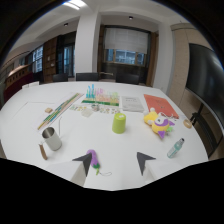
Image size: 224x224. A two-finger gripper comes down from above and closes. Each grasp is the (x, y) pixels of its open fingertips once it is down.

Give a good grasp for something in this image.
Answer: [[111, 119], [127, 122]]

